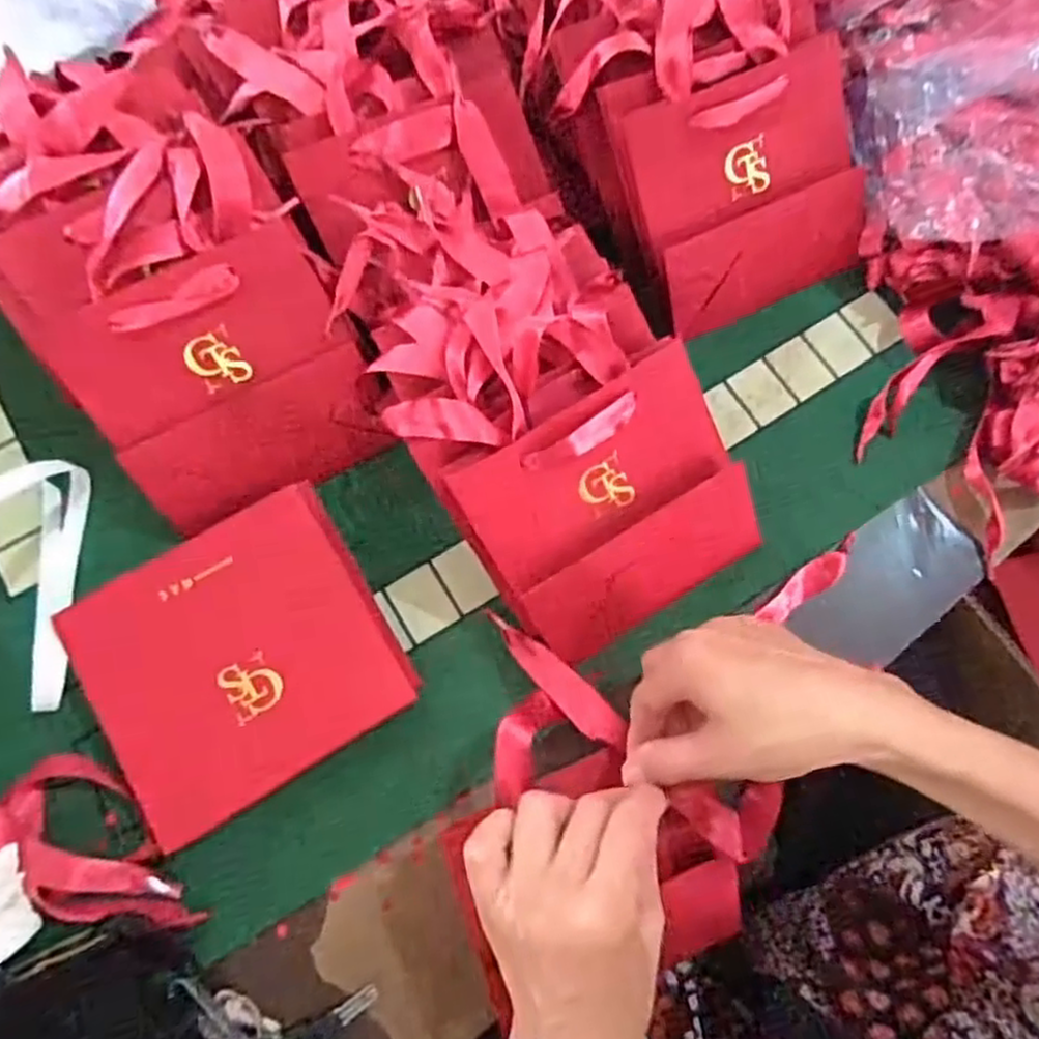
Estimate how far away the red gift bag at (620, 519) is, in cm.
40.5
